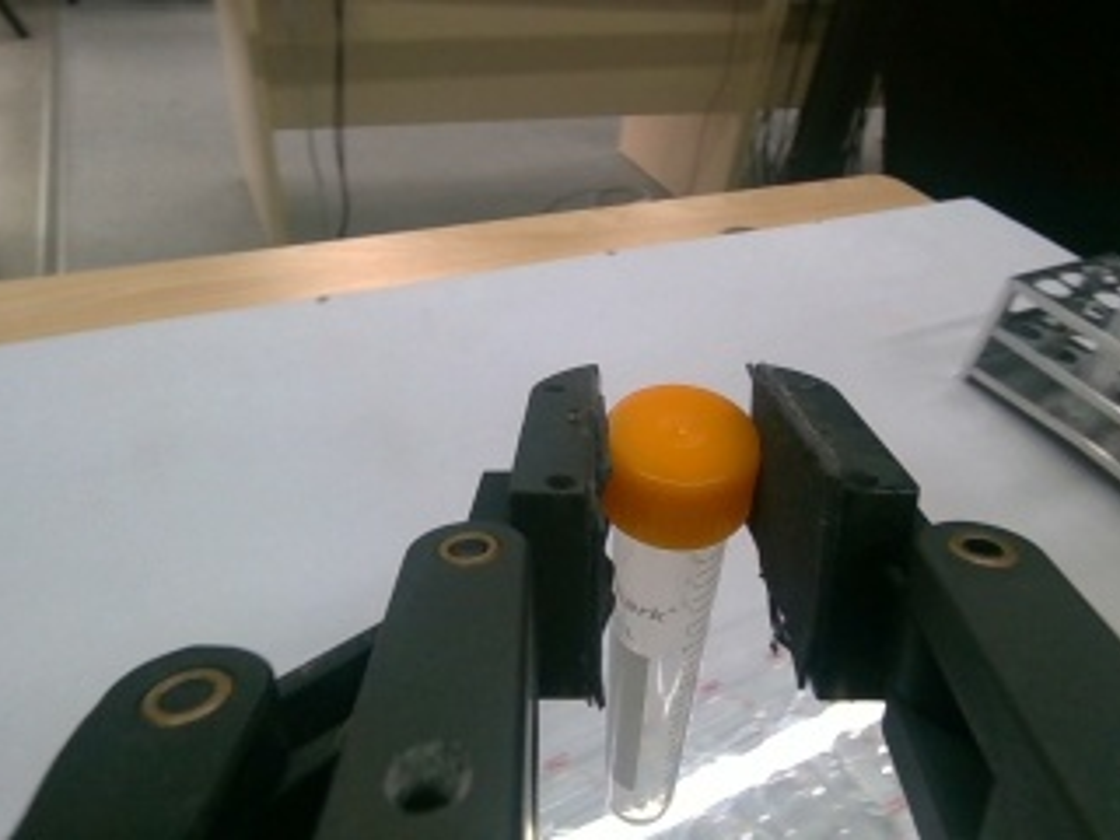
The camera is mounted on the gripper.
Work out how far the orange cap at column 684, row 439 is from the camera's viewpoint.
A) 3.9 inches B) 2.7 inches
A) 3.9 inches
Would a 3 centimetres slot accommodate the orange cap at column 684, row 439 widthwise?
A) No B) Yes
B) Yes
